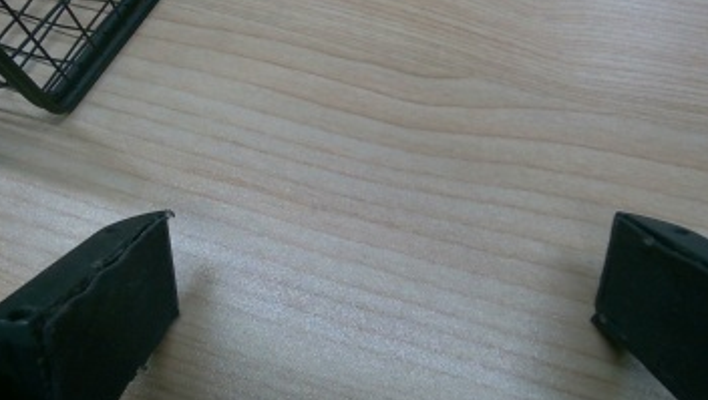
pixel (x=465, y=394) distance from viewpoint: 0.088 meters.
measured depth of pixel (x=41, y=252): 0.101 meters.
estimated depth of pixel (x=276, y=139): 0.115 meters.
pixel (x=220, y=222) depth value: 0.105 meters.
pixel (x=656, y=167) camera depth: 0.112 meters.
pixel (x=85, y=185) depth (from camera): 0.109 meters.
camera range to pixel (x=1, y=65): 0.098 meters.
